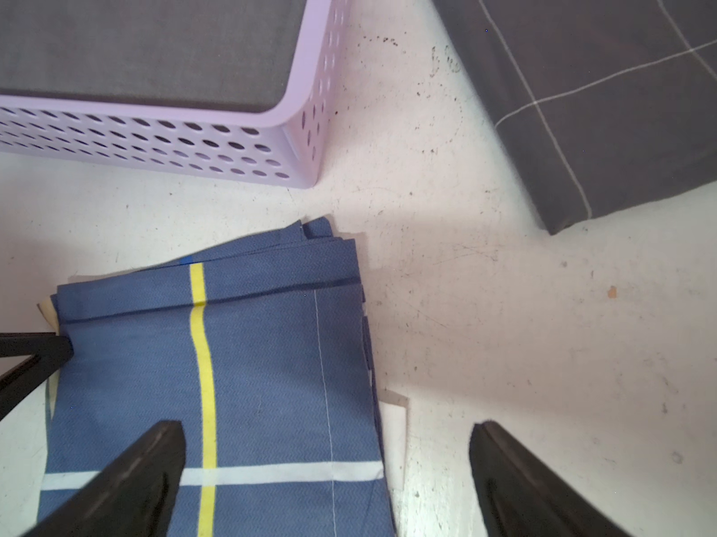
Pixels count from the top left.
- Estimate how far the point at [64, 332] lies from the point at [27, 198] in the physical scene.
- 4.4in
- Depth of the point at [27, 198] from the viewer?
- 8.6in
- Camera-to-point at [160, 340] range?
- 7.3in
- what depth is the point at [64, 131] at
- 6.4in
- Checking: how far is the point at [60, 331] from my camera right now?
- 7.8in
- Would you say the point at [334, 236] sits under 4in away from the camera?
- no
- dist the point at [605, 215] to the point at [334, 236]?
- 5.9in
- 3in: is the point at [64, 332] farther than that from the camera?
- yes
